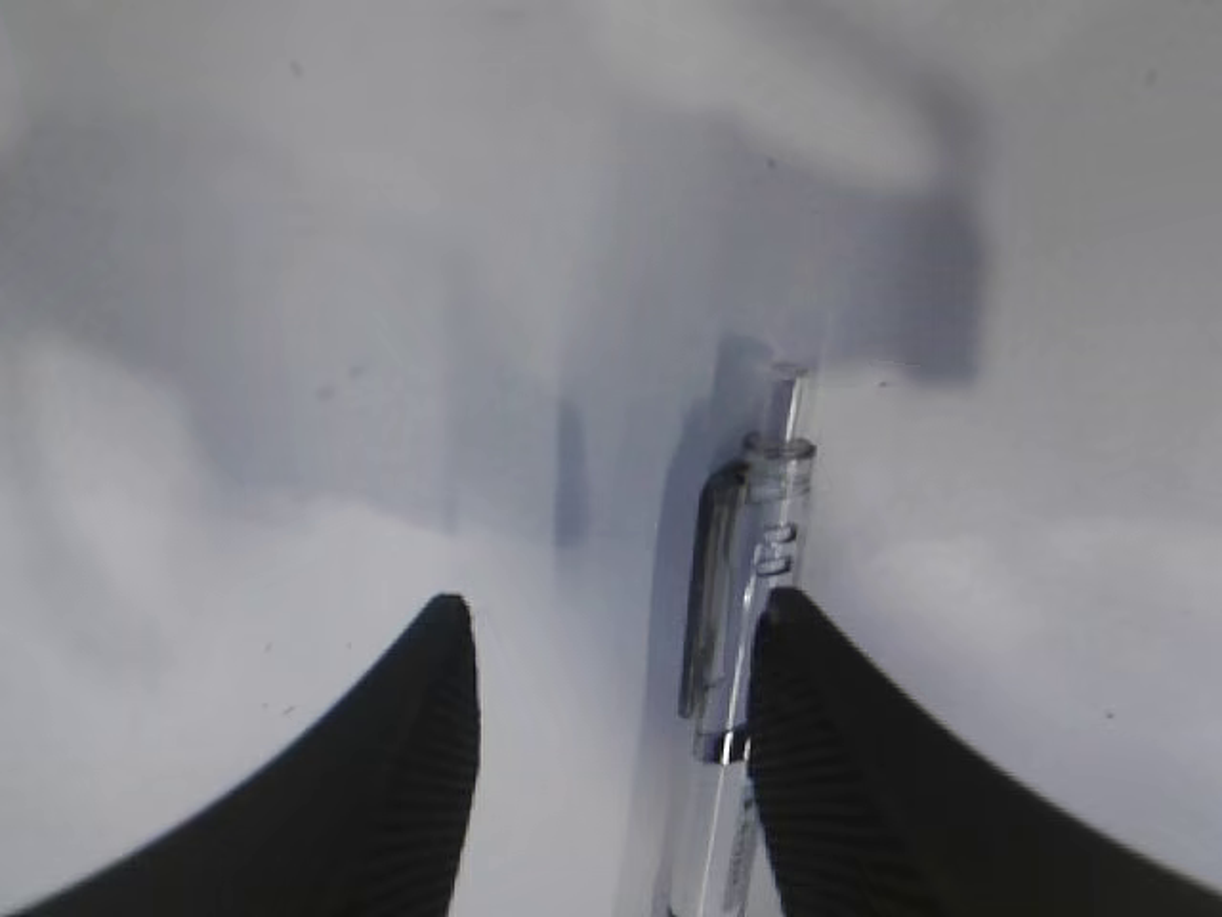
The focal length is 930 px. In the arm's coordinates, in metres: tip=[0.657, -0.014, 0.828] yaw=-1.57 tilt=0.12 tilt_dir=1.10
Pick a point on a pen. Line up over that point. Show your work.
Pen: at (757, 497)
Where the gripper would land: (622, 519)
Error right in the image ≈ 0.021 m
Error up in the image ≈ 0.008 m
Image right, in the arm's axes = (cos(yaw), sin(yaw)) = (cos(-1.57), sin(-1.57)) = (0.001, -1.000)
Image up, in the arm's axes = (-sin(yaw), cos(yaw)) = (1.000, 0.001)
Move = error right · image right + error up · image up = 0.021 · (0.001, -1.000) + 0.008 · (1.000, 0.001) = (0.008, -0.021) m
Goal = tip + move = (0.657, -0.014) + (0.008, -0.021) = (0.665, -0.035) m
Length of the move = √(0.008² + (-0.021)²) = 0.022 m
Lined up before moving (within 0.02 m)? 0.022 ≥ 0.02, so no
